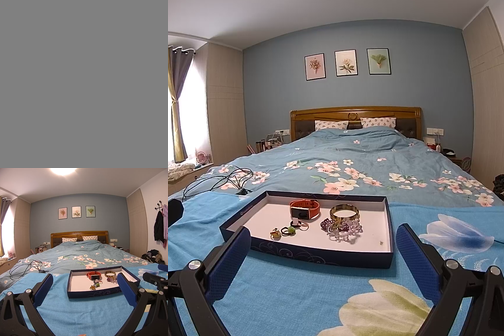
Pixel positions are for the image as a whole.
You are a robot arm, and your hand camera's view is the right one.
Question: Length of the straight line joining the orange watch seen at 304,209 and point 352,151?
(A) 1101 mm
(B) 1800 mm
(C) 2941 mm
(D) 4807 mm
Answer: A

Question: Which is the more distant of the orange watch seen at 304,209 and the shallow dark blue box seen at 315,254?
(A) the shallow dark blue box
(B) the orange watch
Answer: B

Question: Which is at less depth: point 254,68 or point 426,282?
(A) point 426,282
(B) point 254,68
Answer: A

Question: What's the depth of point 352,151 in this frame?
(A) 1417 mm
(B) 4943 mm
(C) 2149 mm
(D) 3259 mm
Answer: A

Question: I'm checking: point 267,98 further than 1000 mm from the camera?
(A) Yes
(B) No
Answer: A

Question: I'd like the distance from the camera to point 319,308.
(A) 161 mm
(B) 299 mm
Answer: A

Question: Compute the depth of point 255,220 in camera coordinates.
(A) 351 mm
(B) 219 mm
Answer: A

